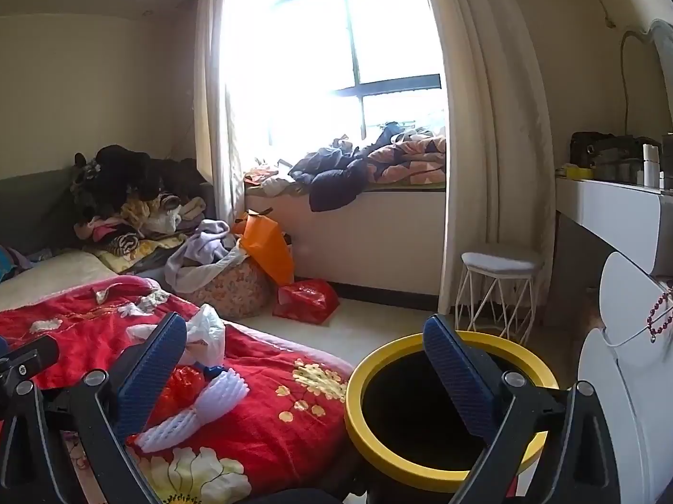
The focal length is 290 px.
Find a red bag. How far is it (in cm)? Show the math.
Pixel: (308, 301)
Opposite edges: (277, 293), (337, 306)
Span in the image = √((337 - 277)² + (306 - 293)²) = 61 px
True span ≈ 34.7 cm
Distance from the camera = focal length · true span / span in the image = 290 · 34.7 / 61 = 165.0 cm
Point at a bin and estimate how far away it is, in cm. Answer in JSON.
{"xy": [404, 423], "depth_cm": 38.4}
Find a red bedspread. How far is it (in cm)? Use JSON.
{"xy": [284, 432], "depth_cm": 27.0}
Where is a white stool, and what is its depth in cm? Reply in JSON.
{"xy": [499, 262], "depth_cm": 86.6}
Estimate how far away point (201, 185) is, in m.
1.985
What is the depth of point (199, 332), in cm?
32.5
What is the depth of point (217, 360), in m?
0.325
